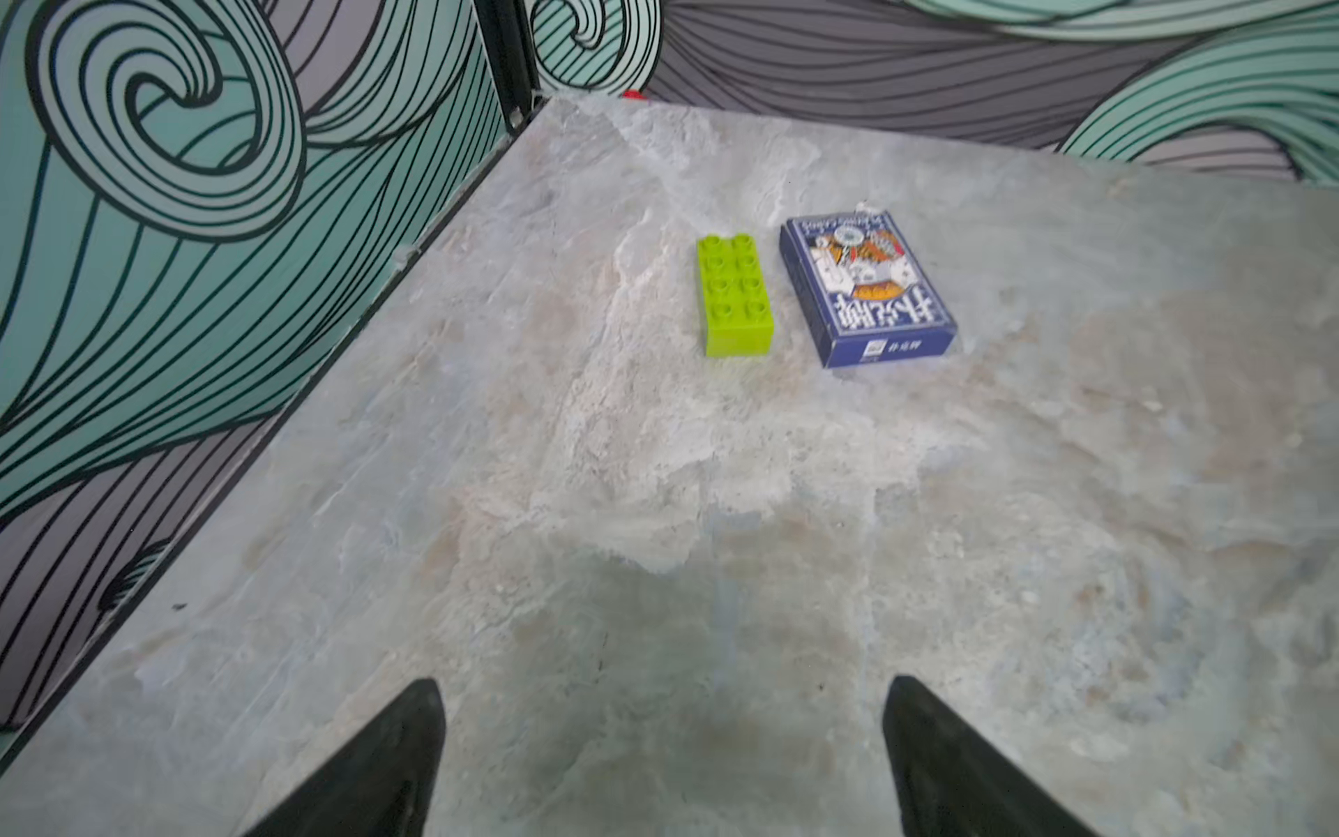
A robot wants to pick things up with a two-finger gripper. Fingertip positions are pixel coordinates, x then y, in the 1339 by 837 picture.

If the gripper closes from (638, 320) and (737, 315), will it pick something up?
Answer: No

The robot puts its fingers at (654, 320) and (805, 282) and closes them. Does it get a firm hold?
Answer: No

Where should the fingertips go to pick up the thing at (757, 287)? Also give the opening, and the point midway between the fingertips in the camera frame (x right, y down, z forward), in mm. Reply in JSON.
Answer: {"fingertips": [[681, 304], [777, 297]], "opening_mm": 53, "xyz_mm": [37, -65, 258]}

